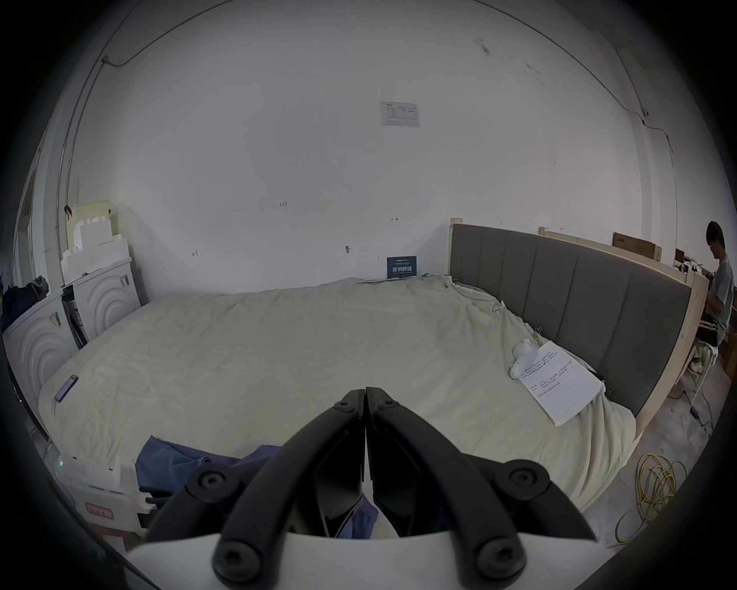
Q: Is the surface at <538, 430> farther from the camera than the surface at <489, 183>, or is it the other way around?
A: The surface at <489, 183>
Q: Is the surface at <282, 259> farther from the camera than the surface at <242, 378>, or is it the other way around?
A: The surface at <282, 259>
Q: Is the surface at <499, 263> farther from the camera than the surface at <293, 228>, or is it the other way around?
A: The surface at <293, 228>
